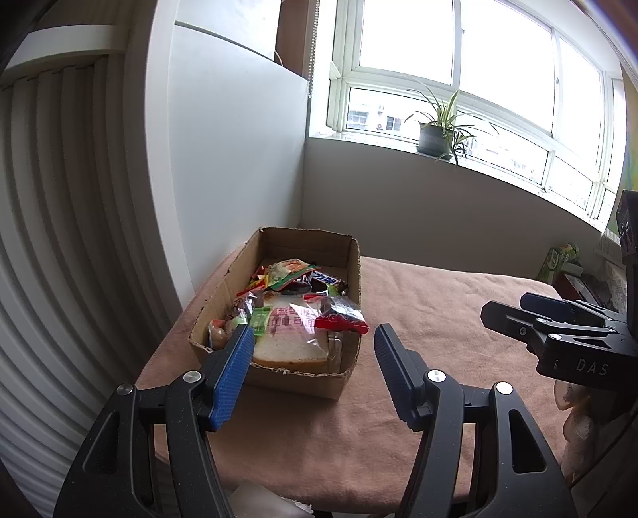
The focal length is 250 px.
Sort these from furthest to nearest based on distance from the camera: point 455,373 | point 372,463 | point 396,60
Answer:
1. point 396,60
2. point 455,373
3. point 372,463

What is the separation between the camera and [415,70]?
1049mm

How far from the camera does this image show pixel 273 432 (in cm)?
19.8

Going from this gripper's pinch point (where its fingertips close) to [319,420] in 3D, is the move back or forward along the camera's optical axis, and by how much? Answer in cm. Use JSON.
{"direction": "forward", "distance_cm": 8.3}

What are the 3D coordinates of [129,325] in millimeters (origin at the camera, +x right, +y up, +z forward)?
(-313, -103, 323)

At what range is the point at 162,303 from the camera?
0.301 metres

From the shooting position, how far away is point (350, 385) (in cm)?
25.2

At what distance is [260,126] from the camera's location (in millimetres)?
431

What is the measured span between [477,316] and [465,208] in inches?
22.03

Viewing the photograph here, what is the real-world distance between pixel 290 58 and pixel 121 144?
69.1 cm

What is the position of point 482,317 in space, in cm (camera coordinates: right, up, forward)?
(11.5, -3.6, 13.7)

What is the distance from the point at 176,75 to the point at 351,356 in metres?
0.363

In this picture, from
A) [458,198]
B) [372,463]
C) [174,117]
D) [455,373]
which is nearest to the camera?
[372,463]

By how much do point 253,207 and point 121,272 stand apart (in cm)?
29.2

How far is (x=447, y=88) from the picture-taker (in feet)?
3.406

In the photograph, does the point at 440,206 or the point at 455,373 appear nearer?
the point at 455,373

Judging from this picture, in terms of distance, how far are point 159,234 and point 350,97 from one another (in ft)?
4.883

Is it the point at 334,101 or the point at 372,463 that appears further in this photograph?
the point at 334,101

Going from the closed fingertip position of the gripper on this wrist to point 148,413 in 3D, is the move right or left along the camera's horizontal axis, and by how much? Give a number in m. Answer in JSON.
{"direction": "left", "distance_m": 0.057}

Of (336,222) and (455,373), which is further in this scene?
(336,222)

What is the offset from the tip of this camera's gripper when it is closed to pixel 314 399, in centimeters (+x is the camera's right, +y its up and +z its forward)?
(0.1, -10.8, 10.3)

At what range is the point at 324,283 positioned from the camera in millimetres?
354

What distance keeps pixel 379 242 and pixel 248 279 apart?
62.2cm

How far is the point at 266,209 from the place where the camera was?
0.569 m

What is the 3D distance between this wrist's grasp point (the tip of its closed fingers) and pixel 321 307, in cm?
13.5

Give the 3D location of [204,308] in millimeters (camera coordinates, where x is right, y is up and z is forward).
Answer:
(-121, -48, 250)

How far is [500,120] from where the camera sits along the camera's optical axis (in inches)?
40.46
